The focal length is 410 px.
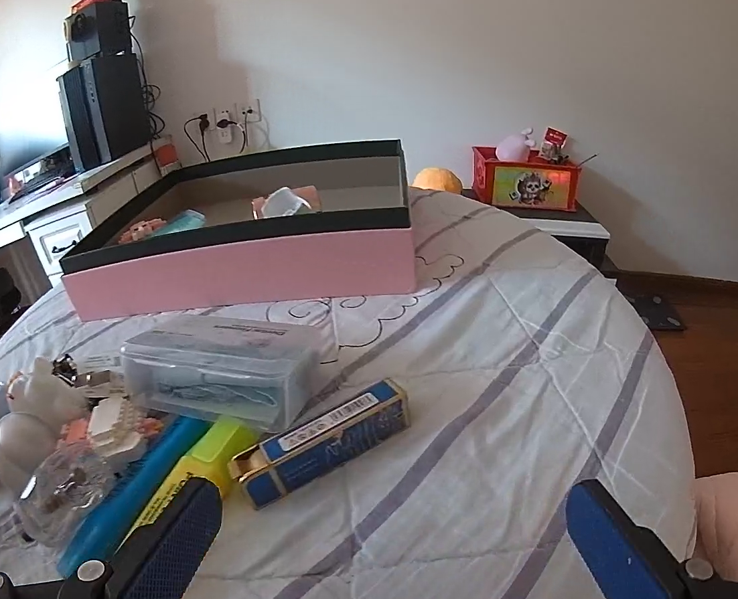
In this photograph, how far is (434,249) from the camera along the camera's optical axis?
0.324 meters

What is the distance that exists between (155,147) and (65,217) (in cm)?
46.2

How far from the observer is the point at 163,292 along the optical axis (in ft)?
0.920

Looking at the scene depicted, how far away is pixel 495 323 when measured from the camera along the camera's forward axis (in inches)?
9.27

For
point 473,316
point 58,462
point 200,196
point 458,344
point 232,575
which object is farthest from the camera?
point 200,196

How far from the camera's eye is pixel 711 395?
1.024 meters

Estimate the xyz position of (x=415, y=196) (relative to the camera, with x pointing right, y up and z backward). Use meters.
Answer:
(0.048, 0.112, -0.433)

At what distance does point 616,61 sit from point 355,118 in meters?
0.988

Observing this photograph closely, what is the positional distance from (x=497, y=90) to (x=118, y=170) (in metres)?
1.273

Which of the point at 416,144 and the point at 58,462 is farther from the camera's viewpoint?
the point at 416,144

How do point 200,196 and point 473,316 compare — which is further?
point 200,196

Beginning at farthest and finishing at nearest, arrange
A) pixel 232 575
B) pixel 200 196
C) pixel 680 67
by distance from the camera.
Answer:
pixel 680 67 > pixel 200 196 > pixel 232 575

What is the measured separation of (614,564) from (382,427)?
115mm

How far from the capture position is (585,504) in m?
0.085

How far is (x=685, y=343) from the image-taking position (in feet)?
4.126

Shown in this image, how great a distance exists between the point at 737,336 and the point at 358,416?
195.6 centimetres

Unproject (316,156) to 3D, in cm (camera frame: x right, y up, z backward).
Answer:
(-6.1, 16.6, -45.7)

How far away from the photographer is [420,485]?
0.492 ft

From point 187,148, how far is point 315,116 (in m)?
0.493

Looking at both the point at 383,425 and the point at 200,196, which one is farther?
the point at 200,196

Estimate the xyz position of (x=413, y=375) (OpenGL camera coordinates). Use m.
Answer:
(0.022, -0.038, -0.205)

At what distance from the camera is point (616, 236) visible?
149.6 centimetres

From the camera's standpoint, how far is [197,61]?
1.226 metres
